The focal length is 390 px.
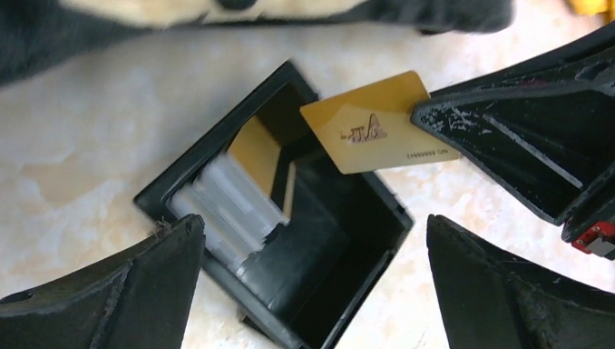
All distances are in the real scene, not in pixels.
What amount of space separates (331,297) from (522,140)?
19.0 cm

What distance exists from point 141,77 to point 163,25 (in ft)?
0.284

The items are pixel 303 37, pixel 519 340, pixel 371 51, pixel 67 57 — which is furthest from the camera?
pixel 371 51

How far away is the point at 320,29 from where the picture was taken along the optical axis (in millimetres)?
345

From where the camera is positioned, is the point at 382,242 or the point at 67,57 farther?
the point at 382,242

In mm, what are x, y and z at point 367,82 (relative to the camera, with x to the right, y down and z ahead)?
(57, -87, 369)

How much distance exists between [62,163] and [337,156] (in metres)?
0.165

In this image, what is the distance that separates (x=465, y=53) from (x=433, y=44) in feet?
0.189

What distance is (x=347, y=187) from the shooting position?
11.21 inches

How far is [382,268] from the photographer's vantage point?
307 millimetres

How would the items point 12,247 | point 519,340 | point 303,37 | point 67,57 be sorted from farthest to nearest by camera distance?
point 303,37 > point 12,247 > point 67,57 > point 519,340

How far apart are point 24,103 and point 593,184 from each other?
28.6cm

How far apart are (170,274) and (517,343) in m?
0.092

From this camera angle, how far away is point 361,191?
0.904 ft

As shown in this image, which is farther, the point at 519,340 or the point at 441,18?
the point at 441,18

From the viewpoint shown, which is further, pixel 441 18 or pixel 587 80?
pixel 441 18

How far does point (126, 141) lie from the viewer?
0.255 meters

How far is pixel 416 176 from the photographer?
0.392 meters

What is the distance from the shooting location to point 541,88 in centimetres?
13.9

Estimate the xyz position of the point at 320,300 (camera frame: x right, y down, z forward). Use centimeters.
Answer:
(1.0, 9.8, 30.4)

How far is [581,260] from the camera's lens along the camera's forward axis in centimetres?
55.8

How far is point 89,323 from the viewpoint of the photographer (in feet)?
0.248

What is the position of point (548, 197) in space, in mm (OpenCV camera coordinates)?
(102, 10, 163)
